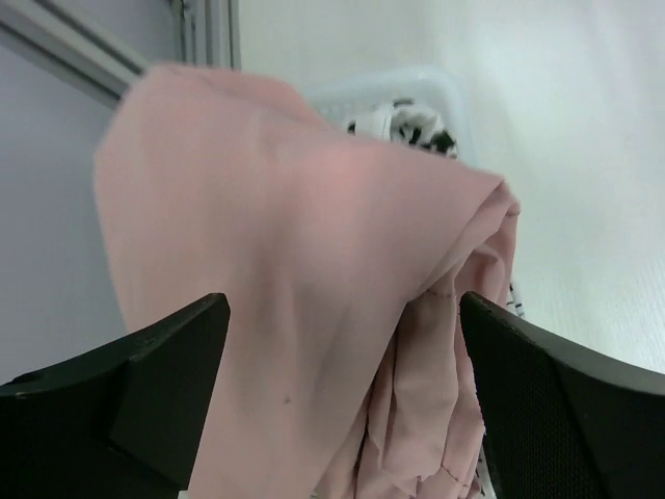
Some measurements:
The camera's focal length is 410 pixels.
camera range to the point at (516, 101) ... 0.399 m
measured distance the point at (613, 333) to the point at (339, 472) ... 0.284 m
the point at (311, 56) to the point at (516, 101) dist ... 0.240 m
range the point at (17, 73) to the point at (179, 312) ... 0.284 m
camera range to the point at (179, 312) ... 0.122 m
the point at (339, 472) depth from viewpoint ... 0.189 m
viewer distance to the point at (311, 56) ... 0.481 m
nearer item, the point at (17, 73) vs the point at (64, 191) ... The point at (17, 73)
